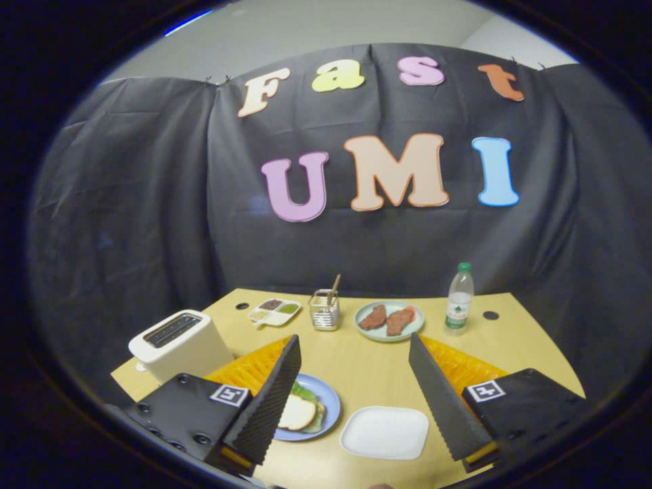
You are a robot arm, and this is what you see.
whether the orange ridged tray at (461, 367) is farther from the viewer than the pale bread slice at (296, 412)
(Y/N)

N.

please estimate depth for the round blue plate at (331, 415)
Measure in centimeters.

Roughly 29 cm.

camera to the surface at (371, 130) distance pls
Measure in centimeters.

Depth: 71 cm.

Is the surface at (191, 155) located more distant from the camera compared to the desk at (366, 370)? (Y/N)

Y.

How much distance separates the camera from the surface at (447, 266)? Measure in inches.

29 in or so.

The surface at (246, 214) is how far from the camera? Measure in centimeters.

98 cm, roughly.

